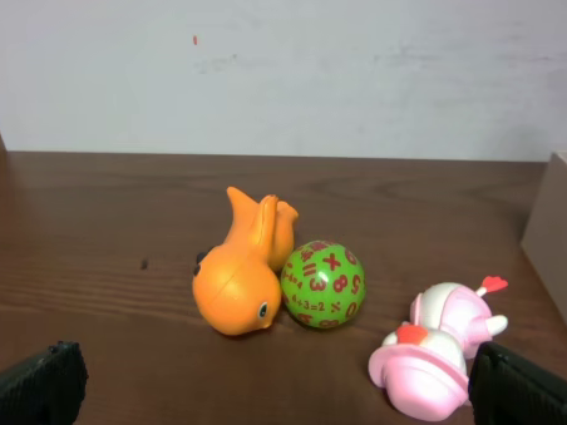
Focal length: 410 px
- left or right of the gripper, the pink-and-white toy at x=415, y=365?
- Right
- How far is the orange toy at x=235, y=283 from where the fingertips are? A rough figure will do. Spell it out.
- Twenty centimetres
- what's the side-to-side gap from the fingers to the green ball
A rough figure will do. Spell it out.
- Four centimetres right
